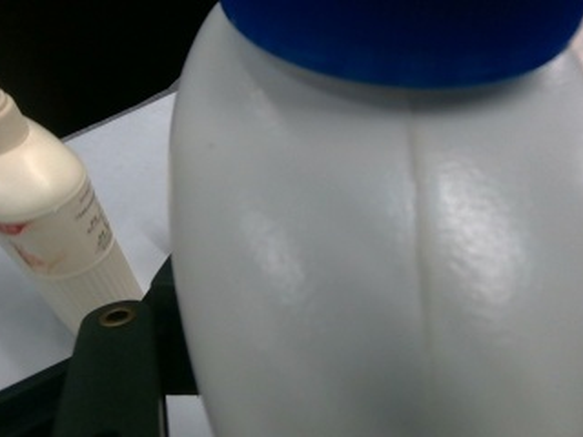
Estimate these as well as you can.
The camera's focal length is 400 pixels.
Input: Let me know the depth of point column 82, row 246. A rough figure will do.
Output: approximately 0.23 metres
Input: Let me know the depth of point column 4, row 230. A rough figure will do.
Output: approximately 0.21 metres
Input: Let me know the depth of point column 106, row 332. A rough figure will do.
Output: approximately 0.07 metres
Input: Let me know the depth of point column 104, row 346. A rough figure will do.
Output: approximately 0.07 metres
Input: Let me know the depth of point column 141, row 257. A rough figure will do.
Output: approximately 0.38 metres
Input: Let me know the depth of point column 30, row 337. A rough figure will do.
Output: approximately 0.33 metres
